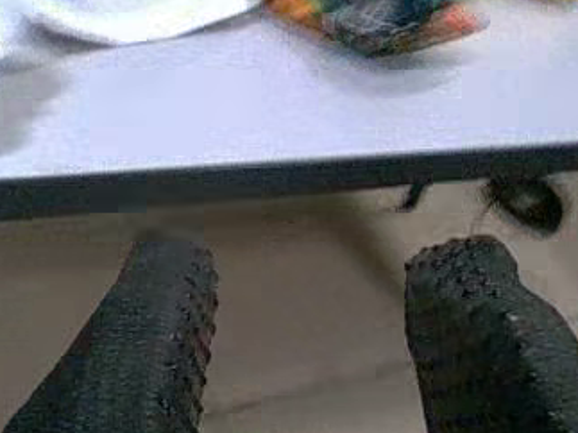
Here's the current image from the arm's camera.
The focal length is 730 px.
Q: I need to know if the point at (494, 382) is closer than 10 cm to the camera.
[A] Yes [B] No
A: [A] Yes
Q: I need to know if the point at (552, 385) is closer than 11 cm to the camera.
[A] No [B] Yes
A: [B] Yes
Q: I need to know if the point at (156, 314) is closer than 5 cm to the camera.
[A] Yes [B] No
A: [B] No
Q: I need to know if the point at (56, 405) is closer than 10 cm to the camera.
[A] Yes [B] No
A: [A] Yes
Q: I need to know if the point at (140, 382) is closer than 10 cm to the camera.
[A] Yes [B] No
A: [A] Yes
Q: I need to know if the point at (59, 133) is closer than 9 cm to the camera.
[A] Yes [B] No
A: [B] No
Q: Between the point at (552, 385) and the point at (56, 405), how far is it?
[A] 3.0 cm [B] 4.5 cm
A: [B] 4.5 cm
